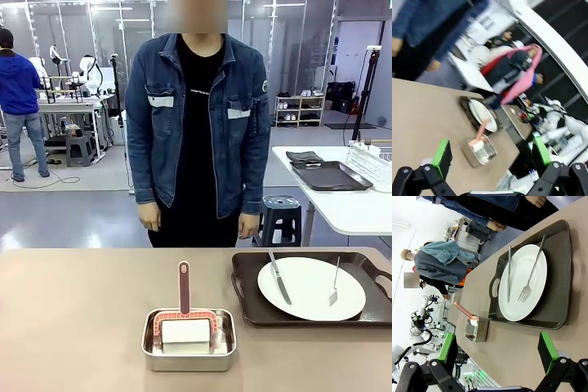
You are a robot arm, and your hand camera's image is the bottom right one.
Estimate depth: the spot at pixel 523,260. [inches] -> That's 19.3 in.
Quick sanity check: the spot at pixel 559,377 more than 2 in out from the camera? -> yes
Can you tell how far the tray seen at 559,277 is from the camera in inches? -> 13.4 in, roughly.
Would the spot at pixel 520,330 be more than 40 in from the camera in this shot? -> no
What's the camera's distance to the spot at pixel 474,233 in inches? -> It's 131.0 in away.
